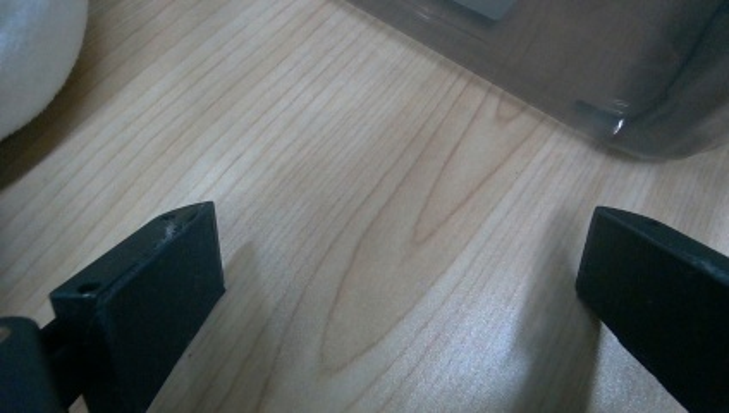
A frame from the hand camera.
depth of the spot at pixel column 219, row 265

8.7 centimetres

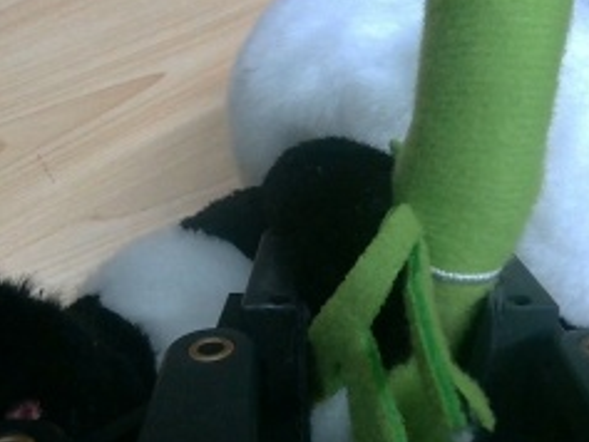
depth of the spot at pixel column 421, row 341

7.6 centimetres

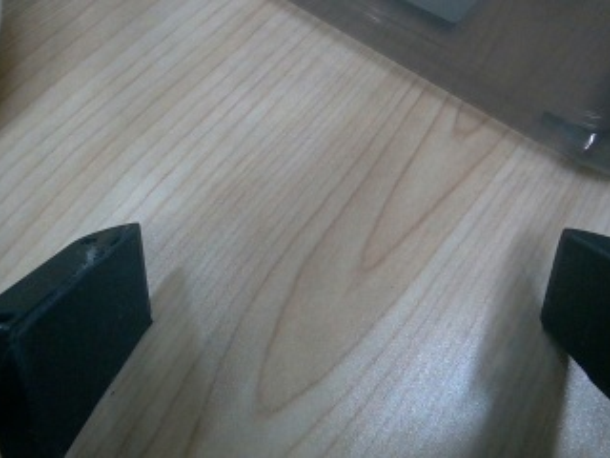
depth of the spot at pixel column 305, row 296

9.8 centimetres

